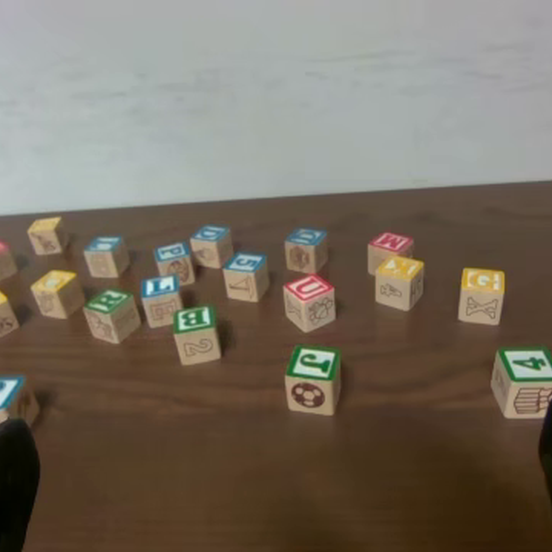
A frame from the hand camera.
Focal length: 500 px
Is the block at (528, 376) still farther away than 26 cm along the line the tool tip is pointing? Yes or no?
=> no
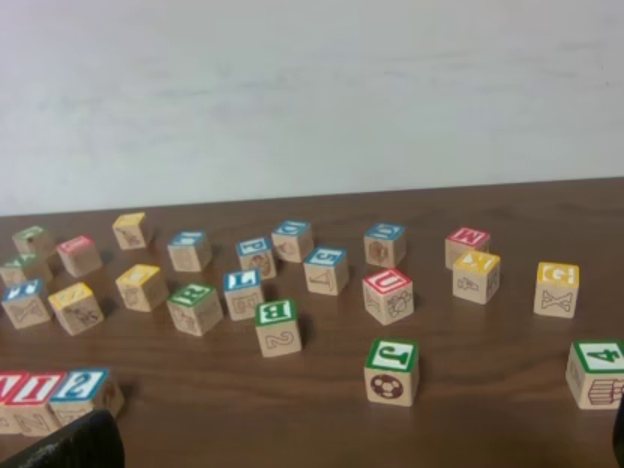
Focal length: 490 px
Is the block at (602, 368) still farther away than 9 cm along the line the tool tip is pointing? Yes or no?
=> yes
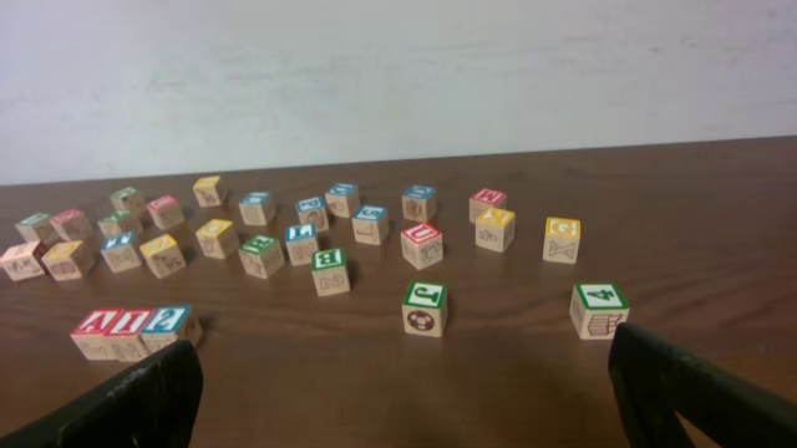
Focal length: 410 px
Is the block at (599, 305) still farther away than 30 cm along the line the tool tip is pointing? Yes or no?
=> no
